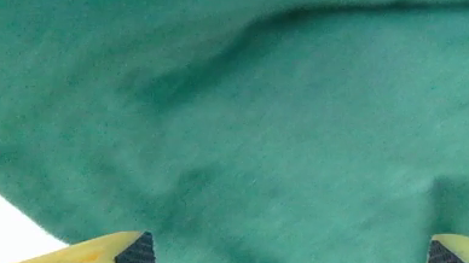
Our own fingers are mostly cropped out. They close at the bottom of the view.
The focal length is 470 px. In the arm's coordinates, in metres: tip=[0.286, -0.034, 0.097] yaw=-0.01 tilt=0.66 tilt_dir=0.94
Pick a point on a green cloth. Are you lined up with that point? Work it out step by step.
Green cloth: pixel (294, 36)
Where the gripper would land if lowered straight down: (192, 188)
Error right in the image ~ 0.039 m
Error up in the image ~ 0.058 m
Image right, in the arm's axes = (cos(yaw), sin(yaw)) = (cos(-0.01), sin(-0.01)) = (1.000, -0.010)
Image up, in the arm's axes = (-sin(yaw), cos(yaw)) = (0.010, 1.000)
Move = error right * image right + error up * image up = 0.039 * (1.000, -0.010) + 0.058 * (0.010, 1.000) = (0.040, 0.058) m
Target = tip + move = (0.286, -0.034) + (0.040, 0.058) = (0.326, 0.024) m
Length of the move = sqrt(0.040**2 + 0.058**2) = 0.070 m
Lined up (within 0.02 m)? 0.070 >= 0.02, so no
